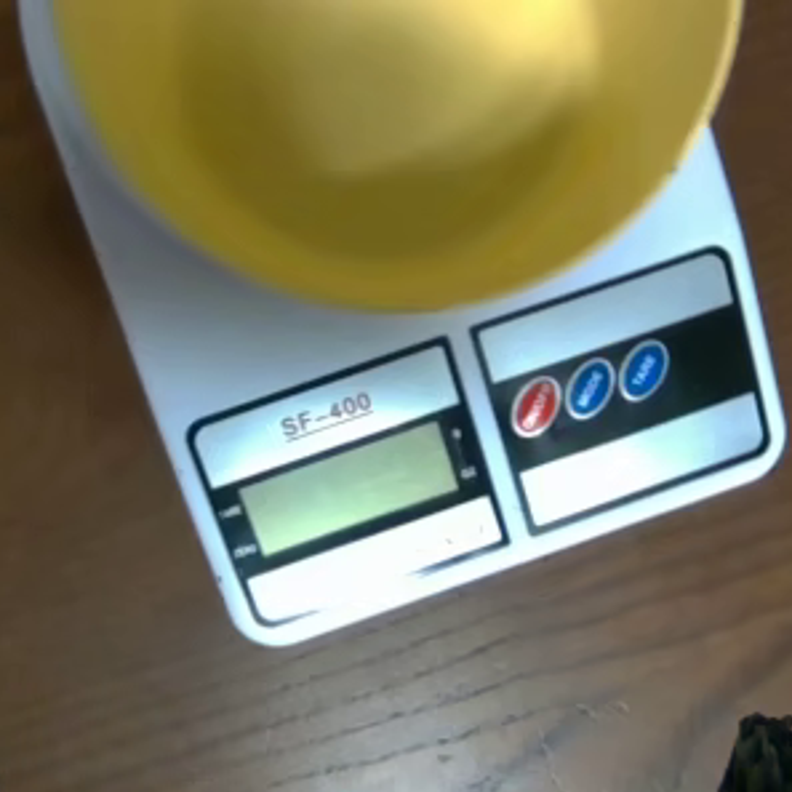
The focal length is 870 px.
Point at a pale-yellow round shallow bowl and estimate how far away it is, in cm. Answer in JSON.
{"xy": [396, 150], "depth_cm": 19.1}
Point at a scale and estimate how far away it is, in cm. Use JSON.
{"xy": [409, 452], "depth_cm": 21.6}
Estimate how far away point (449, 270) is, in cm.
17.1
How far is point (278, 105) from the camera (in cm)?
18.7
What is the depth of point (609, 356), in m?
0.216
